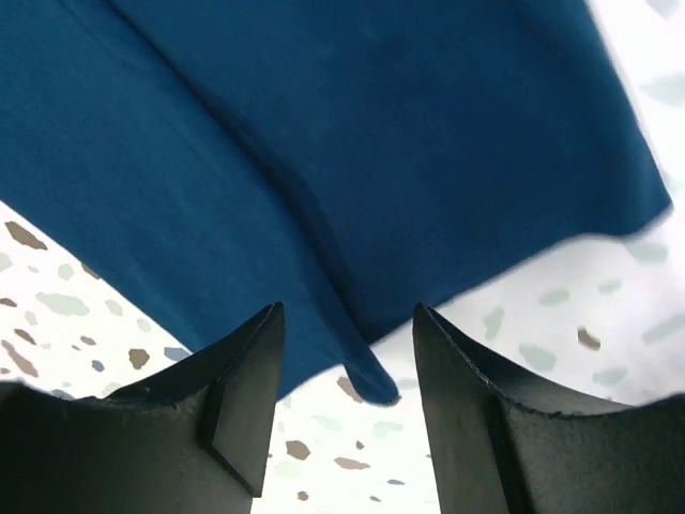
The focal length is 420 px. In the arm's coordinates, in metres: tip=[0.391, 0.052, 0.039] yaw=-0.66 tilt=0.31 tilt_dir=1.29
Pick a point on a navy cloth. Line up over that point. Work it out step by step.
Navy cloth: pixel (355, 160)
Going straight down, the gripper lands at: (354, 276)
Gap right in the picture ≈ 0.000 m
Gap up in the picture ≈ 0.048 m
Picture right, in the arm's axes = (cos(yaw), sin(yaw)) = (cos(-0.66), sin(-0.66)) = (0.790, -0.613)
Picture up, in the arm's axes = (-sin(yaw), cos(yaw)) = (0.613, 0.790)
Move = gap right * picture right + gap up * picture up = 0.000 * (0.790, -0.613) + 0.048 * (0.613, 0.790) = (0.029, 0.038) m
Target = tip + move = (0.391, 0.052) + (0.029, 0.038) = (0.420, 0.090) m
Distance to move = sqrt(0.029^2 + 0.038^2) = 0.048 m
Lined up before moving (within 0.02 m)? 0.048 >= 0.02, so no
